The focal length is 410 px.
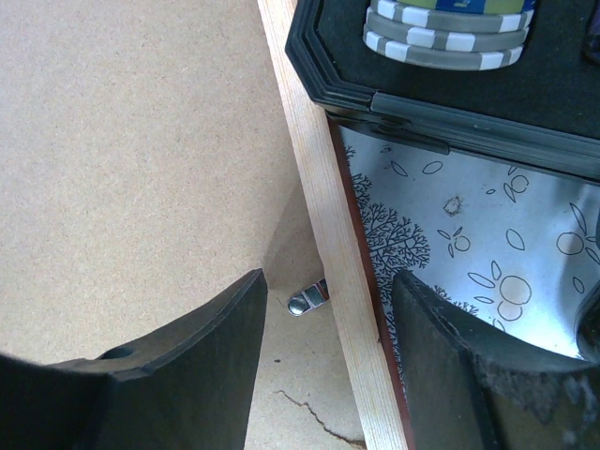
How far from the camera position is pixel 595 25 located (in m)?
0.084

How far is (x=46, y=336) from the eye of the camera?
0.630ft

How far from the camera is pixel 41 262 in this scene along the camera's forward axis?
0.626 ft

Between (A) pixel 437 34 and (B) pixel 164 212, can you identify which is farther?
(B) pixel 164 212

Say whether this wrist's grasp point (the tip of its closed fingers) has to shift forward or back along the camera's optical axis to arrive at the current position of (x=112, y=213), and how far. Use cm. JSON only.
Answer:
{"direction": "forward", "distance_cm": 2.8}

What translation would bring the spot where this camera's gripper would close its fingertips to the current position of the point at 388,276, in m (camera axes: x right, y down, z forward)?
(0.023, -0.001, 0.002)

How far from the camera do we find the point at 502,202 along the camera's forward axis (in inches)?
5.41

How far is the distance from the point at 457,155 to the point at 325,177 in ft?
0.159

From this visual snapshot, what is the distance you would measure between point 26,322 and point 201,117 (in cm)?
12.8

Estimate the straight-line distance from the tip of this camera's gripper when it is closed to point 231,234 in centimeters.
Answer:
4.1

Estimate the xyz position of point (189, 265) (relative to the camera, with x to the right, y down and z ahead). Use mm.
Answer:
(-44, 16, 166)

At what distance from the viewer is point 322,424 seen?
15.6cm

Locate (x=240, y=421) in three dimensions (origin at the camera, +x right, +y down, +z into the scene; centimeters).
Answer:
(-1.6, 5.3, 10.9)

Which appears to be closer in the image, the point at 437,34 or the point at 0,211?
the point at 437,34

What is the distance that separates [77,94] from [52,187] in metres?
0.042

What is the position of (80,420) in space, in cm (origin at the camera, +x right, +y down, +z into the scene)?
(-2.5, 2.3, 4.8)

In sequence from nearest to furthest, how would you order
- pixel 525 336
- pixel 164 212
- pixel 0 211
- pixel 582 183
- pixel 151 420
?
pixel 151 420, pixel 582 183, pixel 525 336, pixel 164 212, pixel 0 211

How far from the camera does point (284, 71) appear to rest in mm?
142

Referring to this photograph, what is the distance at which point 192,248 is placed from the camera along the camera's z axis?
165 mm

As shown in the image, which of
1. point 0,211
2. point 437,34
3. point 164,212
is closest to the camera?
point 437,34

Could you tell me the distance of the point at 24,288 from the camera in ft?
0.638

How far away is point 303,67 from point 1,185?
6.56 inches

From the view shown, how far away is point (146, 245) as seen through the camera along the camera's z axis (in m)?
0.172

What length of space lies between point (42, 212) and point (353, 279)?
0.145 m

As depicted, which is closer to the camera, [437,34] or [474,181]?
[437,34]

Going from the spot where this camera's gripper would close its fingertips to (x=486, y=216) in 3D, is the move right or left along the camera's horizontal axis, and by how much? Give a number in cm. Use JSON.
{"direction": "right", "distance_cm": 5.6}

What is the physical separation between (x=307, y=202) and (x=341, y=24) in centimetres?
5.8
